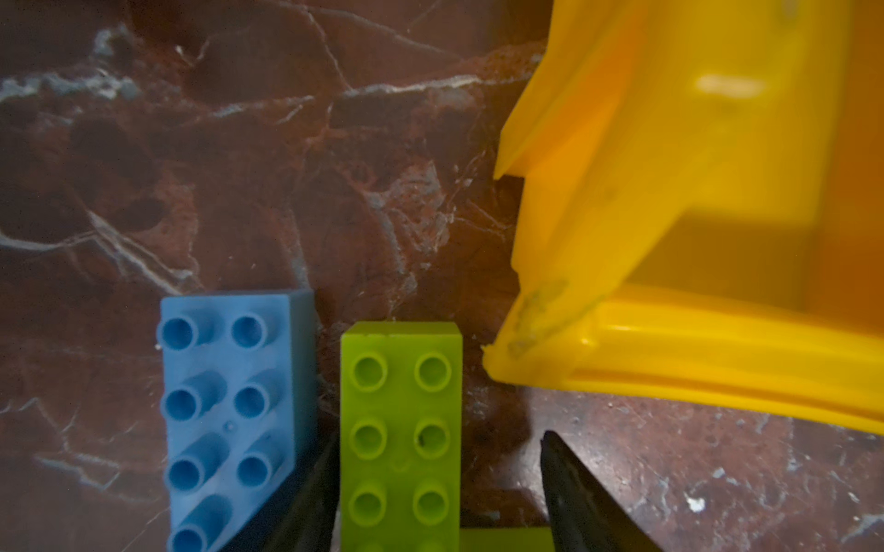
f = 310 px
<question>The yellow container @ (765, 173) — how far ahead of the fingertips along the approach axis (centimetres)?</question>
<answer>4.3 cm more.</answer>
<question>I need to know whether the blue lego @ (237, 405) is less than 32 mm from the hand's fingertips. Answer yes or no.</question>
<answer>no</answer>
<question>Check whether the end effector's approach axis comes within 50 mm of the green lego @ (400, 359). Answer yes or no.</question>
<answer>yes</answer>
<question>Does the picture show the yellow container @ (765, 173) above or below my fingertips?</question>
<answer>The yellow container @ (765, 173) appears above the fingertips in the picture.</answer>
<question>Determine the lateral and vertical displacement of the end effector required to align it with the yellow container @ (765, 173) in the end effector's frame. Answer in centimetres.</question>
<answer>It's 10.9 cm to the right and 7.0 cm up in the gripper's frame.</answer>
